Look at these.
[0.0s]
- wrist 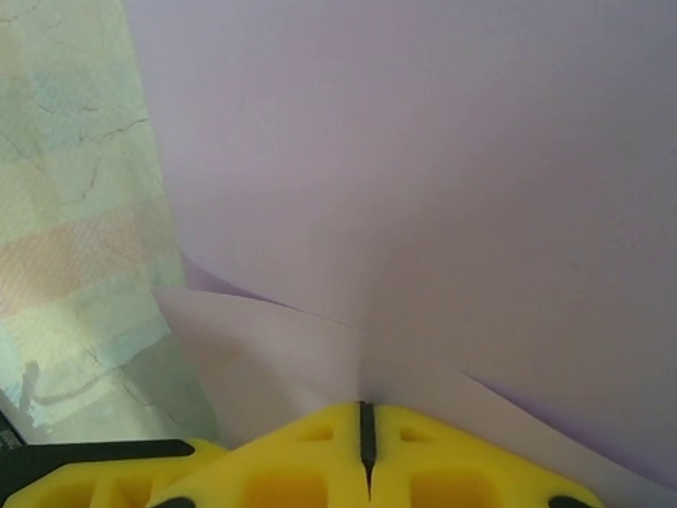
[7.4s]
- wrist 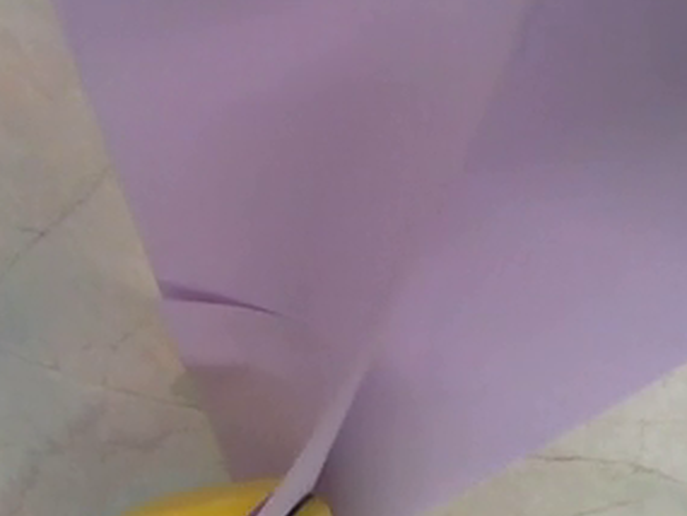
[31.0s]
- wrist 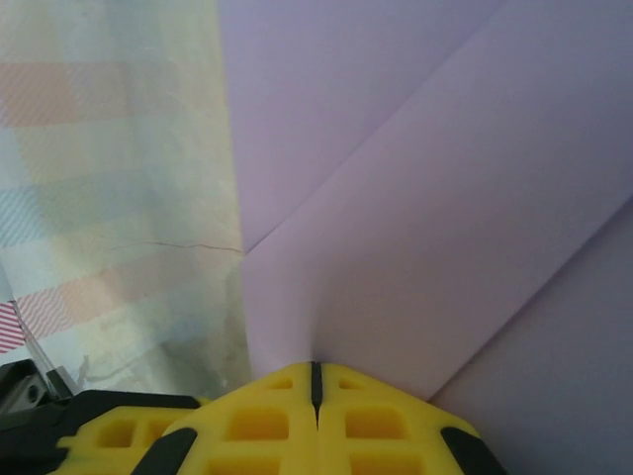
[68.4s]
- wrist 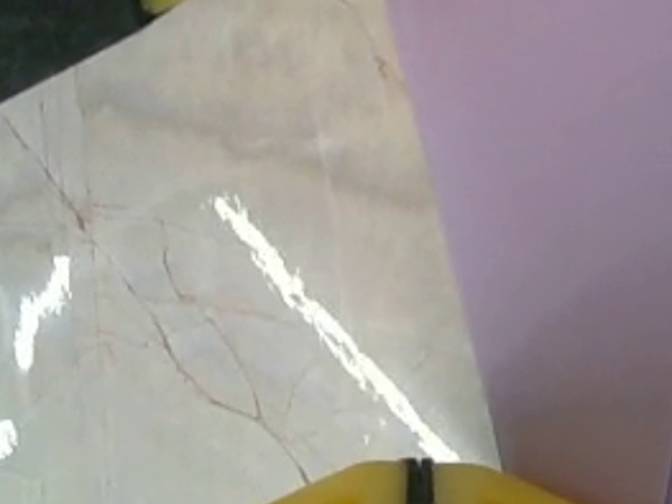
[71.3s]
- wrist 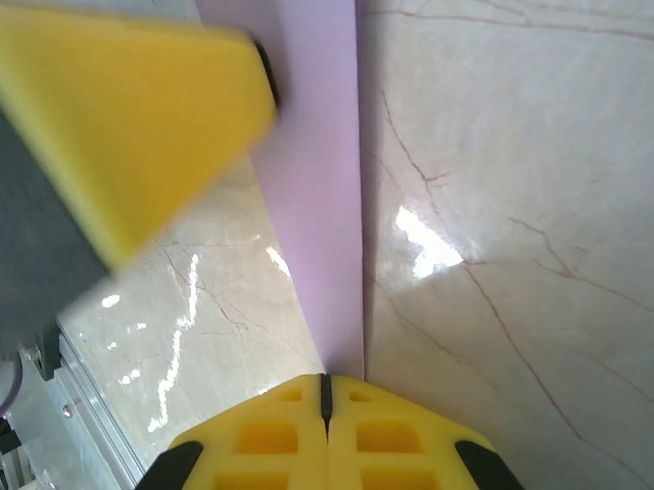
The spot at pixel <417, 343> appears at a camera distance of 75 mm.
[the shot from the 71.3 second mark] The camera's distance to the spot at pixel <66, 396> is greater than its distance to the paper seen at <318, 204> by 216 mm.
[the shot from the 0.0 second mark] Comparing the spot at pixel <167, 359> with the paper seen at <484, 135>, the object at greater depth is the spot at pixel <167, 359>.
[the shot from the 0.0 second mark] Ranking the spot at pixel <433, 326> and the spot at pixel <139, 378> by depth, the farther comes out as the spot at pixel <139, 378>.
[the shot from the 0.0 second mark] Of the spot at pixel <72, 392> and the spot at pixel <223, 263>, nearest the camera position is the spot at pixel <223, 263>.
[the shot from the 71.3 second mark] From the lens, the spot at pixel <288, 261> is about 92 mm away.
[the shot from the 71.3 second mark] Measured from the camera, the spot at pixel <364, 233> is 76 mm away.
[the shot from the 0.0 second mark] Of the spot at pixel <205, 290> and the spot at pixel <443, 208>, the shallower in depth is the spot at pixel <443, 208>.
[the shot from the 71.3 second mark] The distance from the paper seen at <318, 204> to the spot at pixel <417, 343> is 33 mm.
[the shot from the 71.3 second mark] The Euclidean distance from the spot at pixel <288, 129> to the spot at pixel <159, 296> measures 93 mm.
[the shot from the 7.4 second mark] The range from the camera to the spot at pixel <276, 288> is 167 mm.
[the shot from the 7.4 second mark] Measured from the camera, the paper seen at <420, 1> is 124 mm away.
